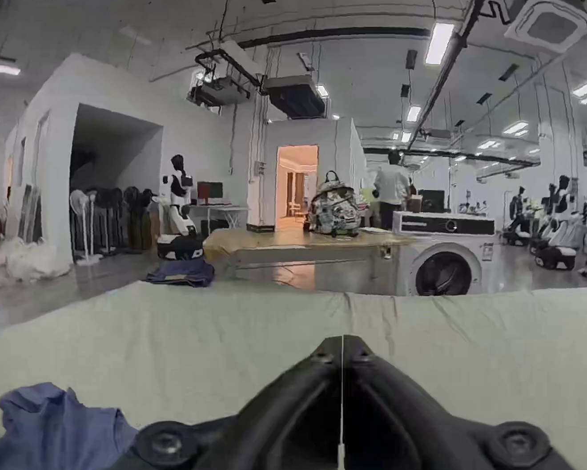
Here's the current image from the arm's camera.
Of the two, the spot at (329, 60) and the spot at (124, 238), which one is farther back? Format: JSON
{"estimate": "spot at (329, 60)"}

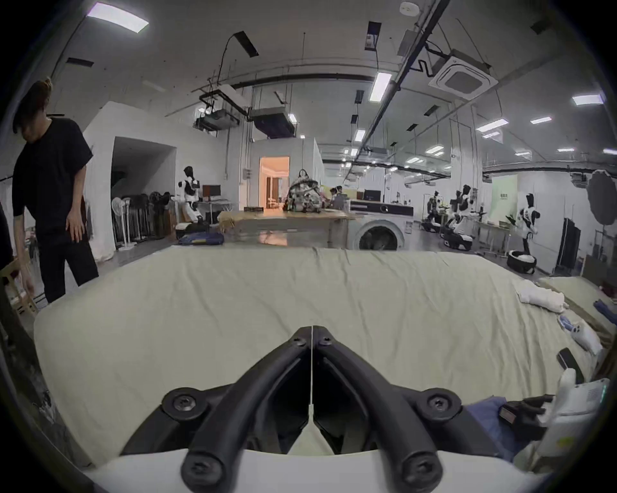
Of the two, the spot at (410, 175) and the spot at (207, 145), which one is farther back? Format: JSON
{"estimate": "spot at (410, 175)"}

